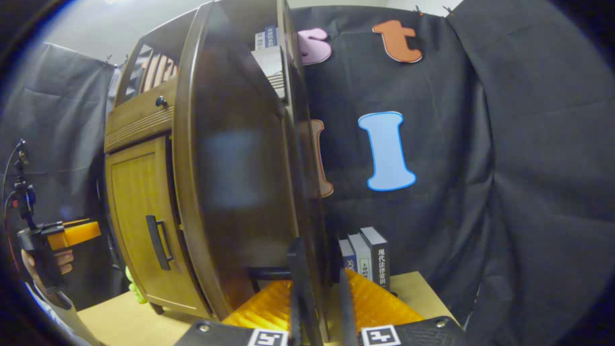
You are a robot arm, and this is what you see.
Looking at pixel (x=158, y=158) and pixel (x=381, y=179), what sits nearer the lens is pixel (x=158, y=158).
Looking at pixel (x=437, y=249) and pixel (x=309, y=43), what sits nearer the lens is pixel (x=437, y=249).
Looking at pixel (x=152, y=274) and pixel (x=424, y=130), what sits nearer the lens is pixel (x=152, y=274).
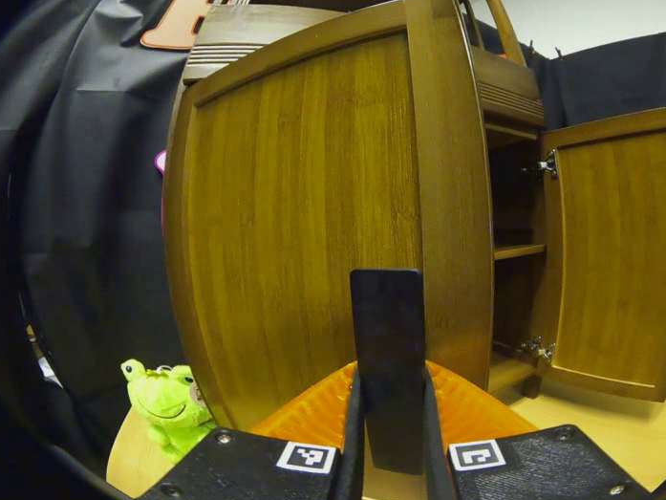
Looking at pixel (x=350, y=262) and pixel (x=270, y=254), what sits nearer the lens is pixel (x=350, y=262).
Looking at pixel (x=543, y=51) and pixel (x=434, y=423), what sits nearer the lens is pixel (x=434, y=423).
Looking at pixel (x=586, y=253) and pixel (x=380, y=53), what sits nearer the lens is pixel (x=380, y=53).
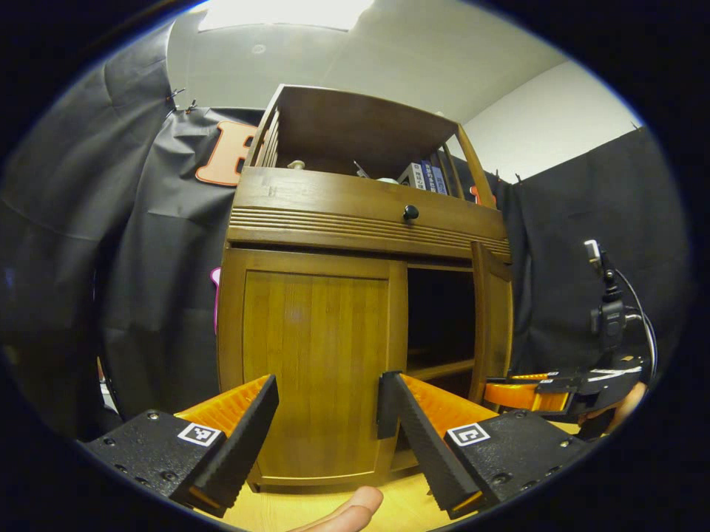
Looking at pixel (x=236, y=321) and pixel (x=276, y=206), what sits nearer the lens is pixel (x=236, y=321).
Looking at pixel (x=136, y=284) and pixel (x=319, y=155), what sits nearer the lens is pixel (x=136, y=284).
Looking at pixel (x=439, y=208) and pixel (x=359, y=283), what sits nearer the lens is pixel (x=359, y=283).
